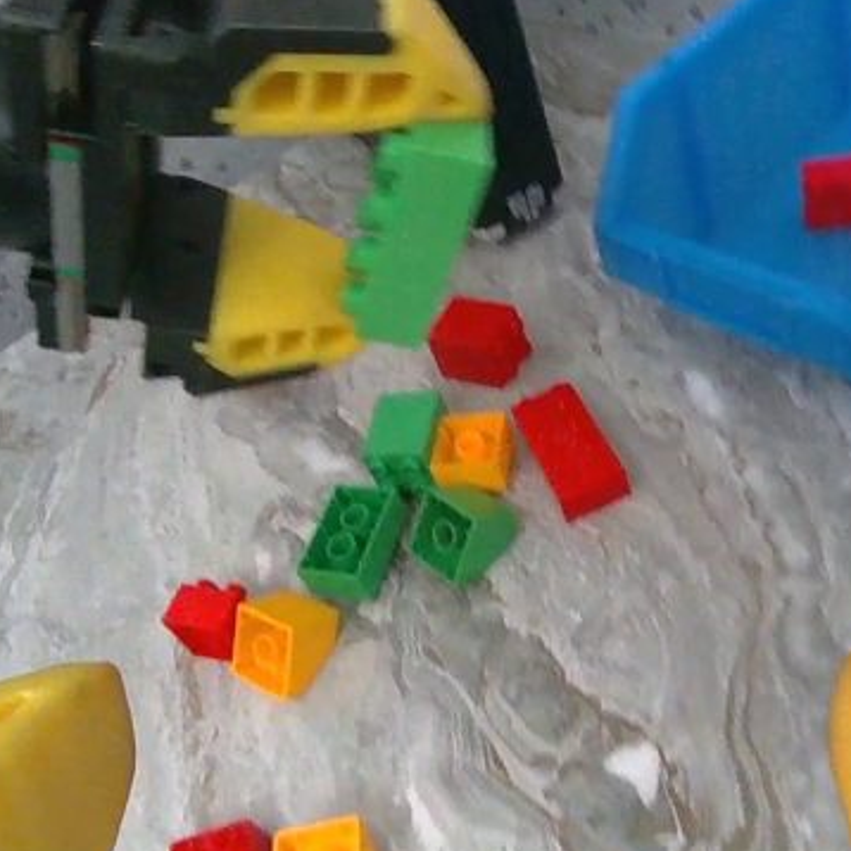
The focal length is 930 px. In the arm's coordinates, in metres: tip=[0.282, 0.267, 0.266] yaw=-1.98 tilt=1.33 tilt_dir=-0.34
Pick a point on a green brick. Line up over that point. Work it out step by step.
Green brick: pixel (417, 234)
Spot straight below the gripper: below the image
Gap right in the image ~ -0.022 m
Gap up in the image ~ 0.141 m
Image right, in the arm's axes = (cos(yaw), sin(yaw)) = (cos(-1.98), sin(-1.98)) = (-0.398, -0.917)
Image up, in the arm's axes = (-sin(yaw), cos(yaw)) = (0.917, -0.398)
Move = gap right * image right + gap up * image up = -0.022 * (-0.398, -0.917) + 0.141 * (0.917, -0.398) = (0.138, -0.036) m
Target = tip + move = (0.282, 0.267) + (0.138, -0.036) = (0.420, 0.231) m
Distance to move = sqrt(0.138**2 + (-0.036)**2) = 0.143 m
Lined up to begin with (within 0.02 m)? 0.143 >= 0.02, so no
